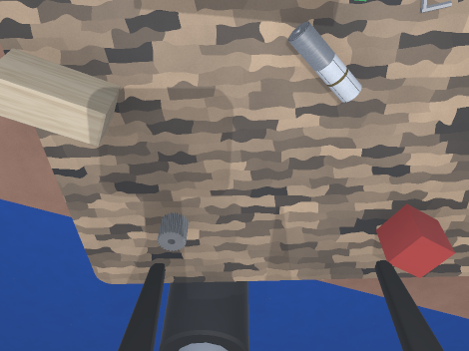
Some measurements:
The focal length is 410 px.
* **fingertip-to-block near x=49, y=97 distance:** 16.0 cm
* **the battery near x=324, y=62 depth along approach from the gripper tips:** 13.9 cm
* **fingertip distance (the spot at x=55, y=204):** 24.6 cm
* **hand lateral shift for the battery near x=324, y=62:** right 4.0 cm
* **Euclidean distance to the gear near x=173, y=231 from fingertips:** 19.3 cm
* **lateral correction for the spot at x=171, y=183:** left
